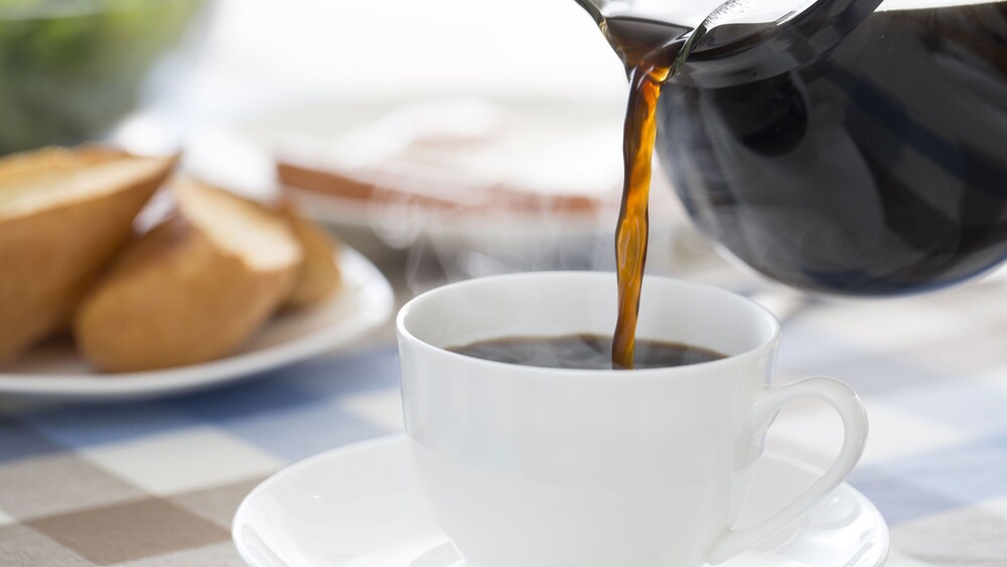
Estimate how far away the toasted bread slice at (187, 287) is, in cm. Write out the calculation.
Edges: (247, 199), (110, 373)
Physical size ≈ 6.6 cm
Apparent size = √((247 − 110)² + (373 − 199)²) = 221 px
Focal length ≈ 2670 px
Depth = focal length × physical size ÷ apparent size = 2670 × 6.6 ÷ 221 = 79.7 cm
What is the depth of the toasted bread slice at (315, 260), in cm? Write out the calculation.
Edges: (289, 206), (294, 309)
Physical size ≈ 3.3 cm
Apparent size = √((294 − 289)² + (309 − 206)²) = 103 px
Depth = focal length × physical size ÷ apparent size = 2670 × 3.3 ÷ 103 = 85.5 cm
